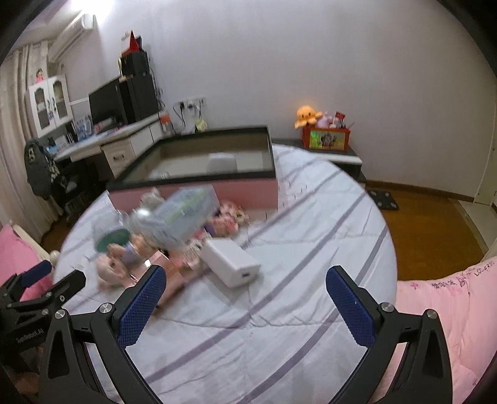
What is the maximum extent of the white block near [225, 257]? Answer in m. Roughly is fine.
0.06
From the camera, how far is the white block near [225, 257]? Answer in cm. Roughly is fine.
17
